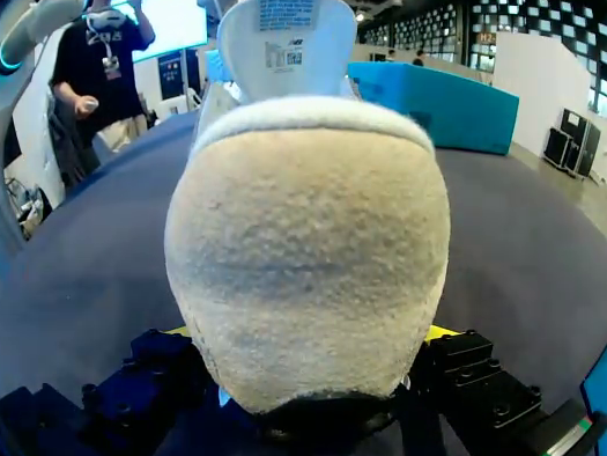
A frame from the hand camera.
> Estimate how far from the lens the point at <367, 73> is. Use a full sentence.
The point at <367, 73> is at a depth of 0.443 m.
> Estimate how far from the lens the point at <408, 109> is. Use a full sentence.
The point at <408, 109> is at a depth of 0.332 m.
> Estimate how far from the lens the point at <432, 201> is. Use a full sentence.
The point at <432, 201> is at a depth of 0.052 m.
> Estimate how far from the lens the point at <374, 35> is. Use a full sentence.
The point at <374, 35> is at a depth of 5.152 m.
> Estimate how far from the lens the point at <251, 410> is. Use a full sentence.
The point at <251, 410> is at a depth of 0.060 m.
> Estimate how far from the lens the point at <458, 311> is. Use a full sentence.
The point at <458, 311> is at a depth of 0.126 m.
